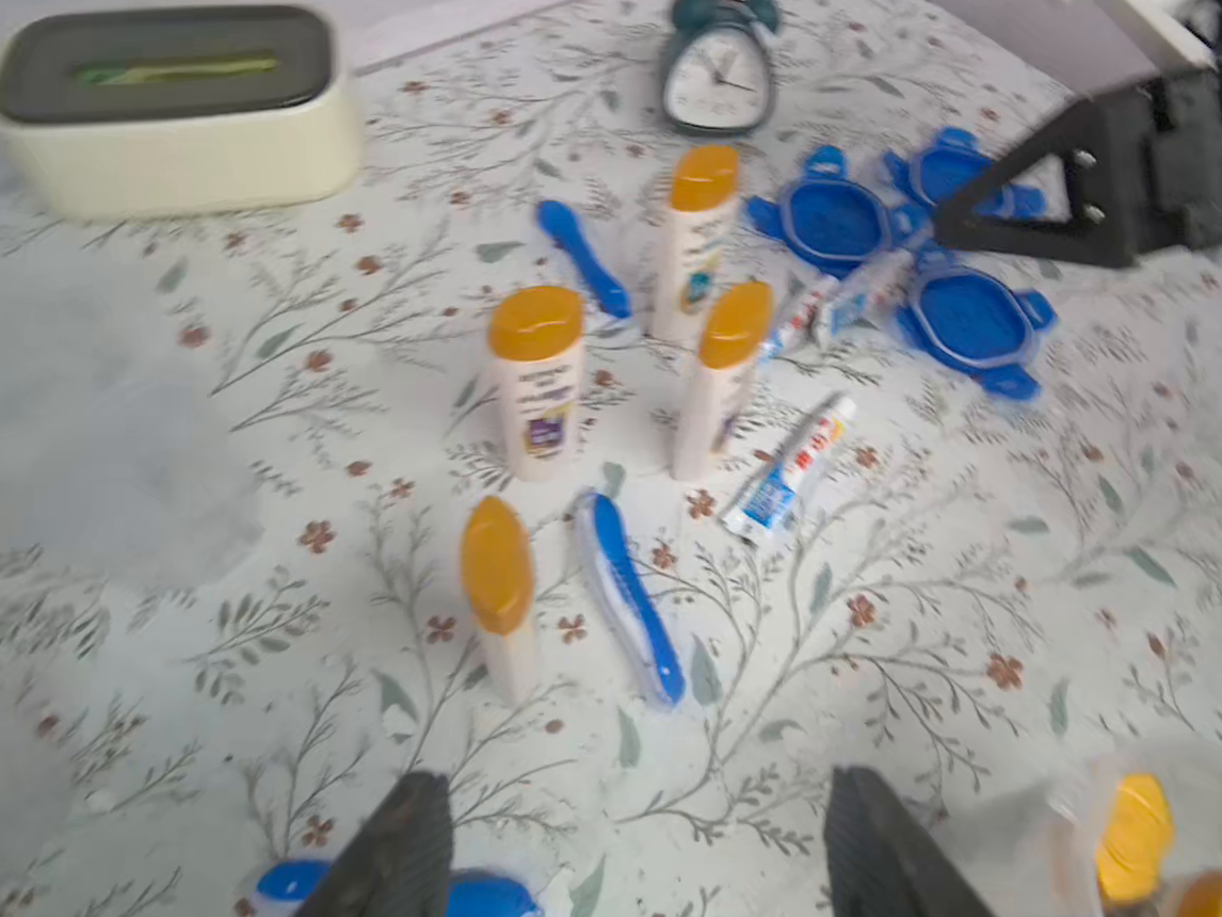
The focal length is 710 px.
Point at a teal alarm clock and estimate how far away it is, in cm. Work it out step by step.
Location: (717, 75)
Edges: (668, 40), (767, 48)
Size in the image = √((767 − 668)² + (48 − 40)²) = 99 px
Physical size ≈ 7.1 cm
Distance from the camera = focal length × physical size / size in the image = 710 × 7.1 / 99 = 50.9 cm
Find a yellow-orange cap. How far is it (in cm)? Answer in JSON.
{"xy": [496, 559], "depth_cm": 23.9}
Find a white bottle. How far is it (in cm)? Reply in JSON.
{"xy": [723, 376], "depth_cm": 32.5}
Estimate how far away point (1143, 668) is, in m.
0.360
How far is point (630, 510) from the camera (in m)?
0.378
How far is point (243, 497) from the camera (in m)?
0.360
